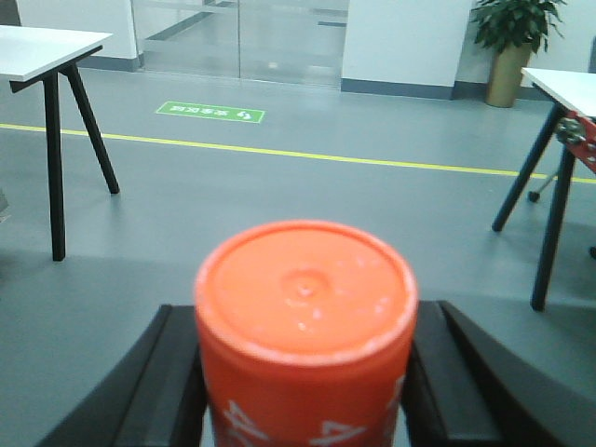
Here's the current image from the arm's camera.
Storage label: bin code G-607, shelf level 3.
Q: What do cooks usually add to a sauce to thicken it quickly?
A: A cornstarch slurry
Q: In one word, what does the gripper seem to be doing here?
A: Holding
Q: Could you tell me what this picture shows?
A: A rounded orange-red object sits close to the camera between dark gripper parts, with a grey floor, white-topped tables and a potted plant behind it.
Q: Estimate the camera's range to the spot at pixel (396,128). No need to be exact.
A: 3.3 meters
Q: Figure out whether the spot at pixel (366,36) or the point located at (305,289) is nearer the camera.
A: The point located at (305,289)
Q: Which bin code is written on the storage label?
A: The bin code is G-607.
